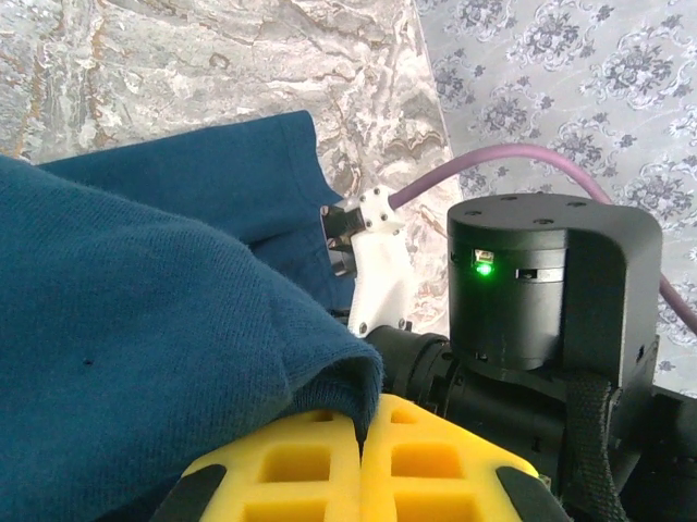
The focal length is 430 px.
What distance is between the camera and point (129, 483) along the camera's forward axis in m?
0.064

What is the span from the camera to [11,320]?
75 mm

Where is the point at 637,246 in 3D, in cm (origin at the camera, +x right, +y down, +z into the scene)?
(8.6, -0.5, 12.8)

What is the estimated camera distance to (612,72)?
384mm

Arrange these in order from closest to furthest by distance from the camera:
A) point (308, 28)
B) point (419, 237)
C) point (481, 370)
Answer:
1. point (481, 370)
2. point (308, 28)
3. point (419, 237)

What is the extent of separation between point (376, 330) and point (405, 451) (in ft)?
0.488

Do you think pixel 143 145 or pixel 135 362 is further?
pixel 143 145

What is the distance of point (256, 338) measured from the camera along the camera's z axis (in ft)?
0.233

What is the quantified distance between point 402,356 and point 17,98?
0.241 metres

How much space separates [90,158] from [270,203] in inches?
4.34

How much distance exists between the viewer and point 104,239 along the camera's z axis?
0.081 meters

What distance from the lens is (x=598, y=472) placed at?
0.421 ft

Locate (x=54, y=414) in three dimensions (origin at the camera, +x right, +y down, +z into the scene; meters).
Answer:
(-0.050, 0.026, 0.071)

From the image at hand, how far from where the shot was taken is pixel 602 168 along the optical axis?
415 millimetres

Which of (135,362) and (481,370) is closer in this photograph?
(135,362)

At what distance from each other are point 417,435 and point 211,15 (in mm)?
318

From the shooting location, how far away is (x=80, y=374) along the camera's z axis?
2.92 inches
